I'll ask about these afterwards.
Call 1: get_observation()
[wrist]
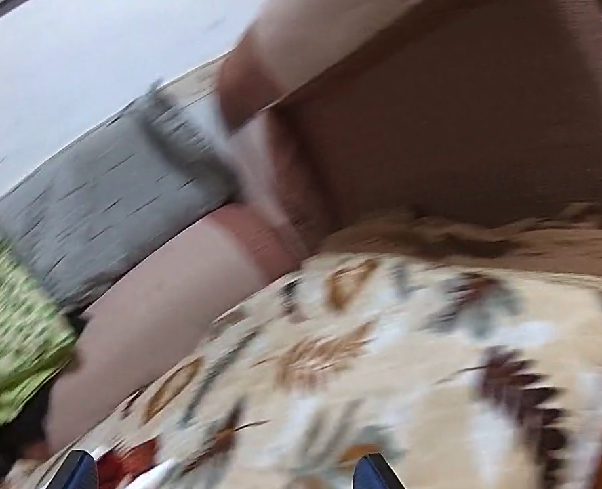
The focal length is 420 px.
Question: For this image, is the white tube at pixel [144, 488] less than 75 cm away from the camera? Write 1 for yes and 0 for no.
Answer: 1

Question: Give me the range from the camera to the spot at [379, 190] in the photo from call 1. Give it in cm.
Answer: 81.1 cm

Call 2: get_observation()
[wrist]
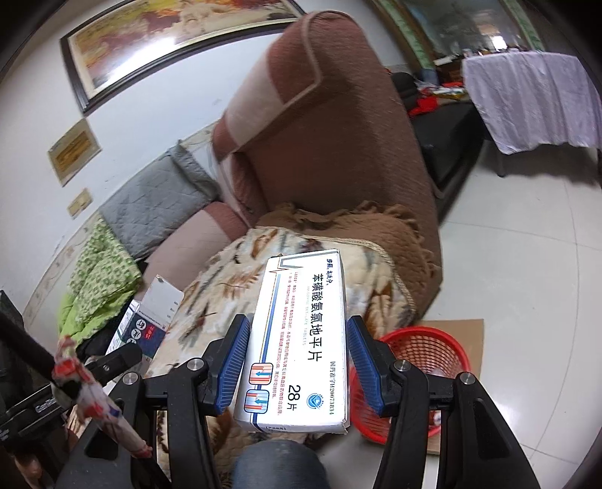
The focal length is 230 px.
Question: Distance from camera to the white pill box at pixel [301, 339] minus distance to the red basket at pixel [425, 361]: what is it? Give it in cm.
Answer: -26.8 cm

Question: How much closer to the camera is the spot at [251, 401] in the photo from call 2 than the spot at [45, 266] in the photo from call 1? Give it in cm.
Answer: 73.8 cm

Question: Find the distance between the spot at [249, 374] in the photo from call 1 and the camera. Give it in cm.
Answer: 55.7 cm

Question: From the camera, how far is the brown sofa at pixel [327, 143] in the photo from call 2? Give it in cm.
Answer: 51.9 cm

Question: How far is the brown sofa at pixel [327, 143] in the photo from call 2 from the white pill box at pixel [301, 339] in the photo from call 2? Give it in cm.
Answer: 53.2 cm

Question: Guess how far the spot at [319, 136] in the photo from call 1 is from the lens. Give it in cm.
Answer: 91.0 cm

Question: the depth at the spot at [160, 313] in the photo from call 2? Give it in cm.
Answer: 17.2 cm

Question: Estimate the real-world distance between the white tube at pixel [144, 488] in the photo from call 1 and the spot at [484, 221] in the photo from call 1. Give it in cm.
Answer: 59.8 cm

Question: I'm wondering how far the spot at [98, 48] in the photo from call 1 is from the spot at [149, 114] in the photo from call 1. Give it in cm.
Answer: 39.9 cm

